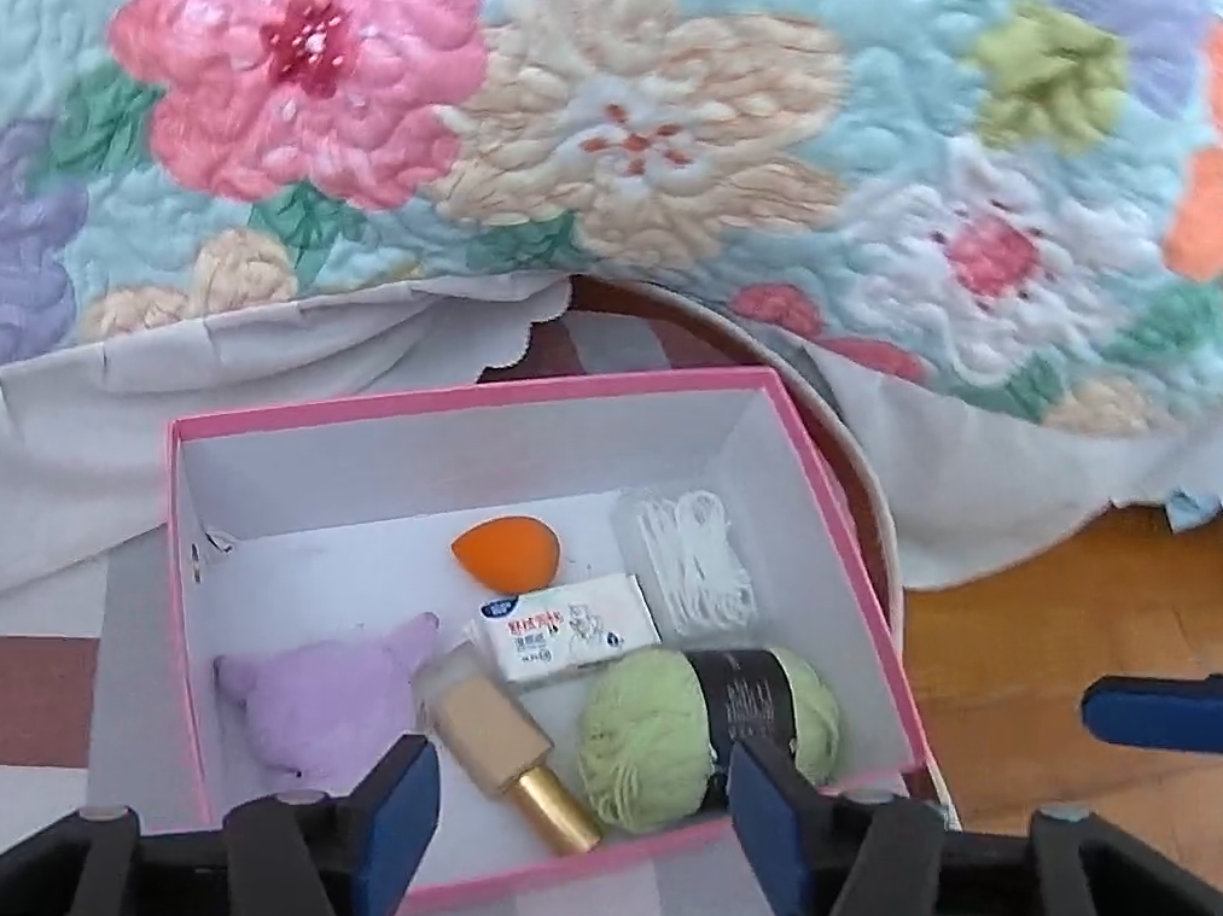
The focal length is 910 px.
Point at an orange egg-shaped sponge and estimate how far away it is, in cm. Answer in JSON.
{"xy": [510, 555], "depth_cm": 44.6}
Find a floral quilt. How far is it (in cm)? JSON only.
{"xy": [1081, 114], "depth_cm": 26.9}
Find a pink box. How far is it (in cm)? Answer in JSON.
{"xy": [315, 517], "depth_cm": 44.8}
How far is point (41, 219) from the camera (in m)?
0.313
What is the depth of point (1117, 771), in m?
0.517
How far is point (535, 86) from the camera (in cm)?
29.6
